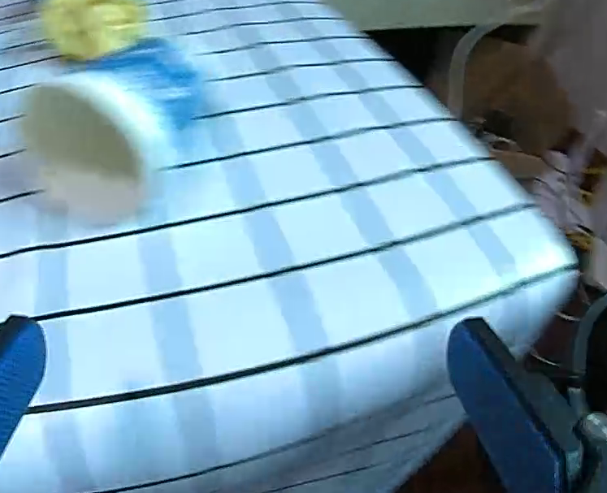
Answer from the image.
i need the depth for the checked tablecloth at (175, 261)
19.4 centimetres.
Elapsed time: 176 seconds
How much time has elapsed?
176 seconds have elapsed.
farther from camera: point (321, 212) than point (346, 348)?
Yes.
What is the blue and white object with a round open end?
A cup lying on its side
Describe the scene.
A table covered with a white cloth with black lines and pale blue-grey stripes fills most of the view. A blurry blue and white cup lies on its side near the upper left, next to something yellow, and two dark blue gripper fingers show at the lower edges. Cables and clutter are visible beyond the table on the right.
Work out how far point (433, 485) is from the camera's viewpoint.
55.4 centimetres.
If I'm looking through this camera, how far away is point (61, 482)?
13.6 centimetres.
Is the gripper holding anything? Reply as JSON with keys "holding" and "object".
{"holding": false, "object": null}
